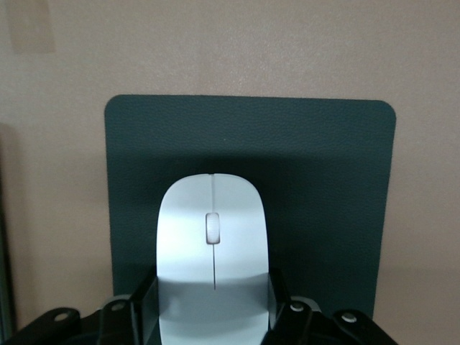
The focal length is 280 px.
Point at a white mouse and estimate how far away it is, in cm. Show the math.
Location: (213, 249)
Opposite edges: (156, 260), (267, 259)
Apparent size = √((267 - 156)² + (260 - 259)²) = 111 px
Real size ≈ 5.7 cm
Distance from the camera = focal length × real size / apparent size = 280 × 5.7 / 111 = 14.4 cm
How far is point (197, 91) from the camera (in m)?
0.154
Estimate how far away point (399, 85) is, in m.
0.153
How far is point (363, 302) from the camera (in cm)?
17.2
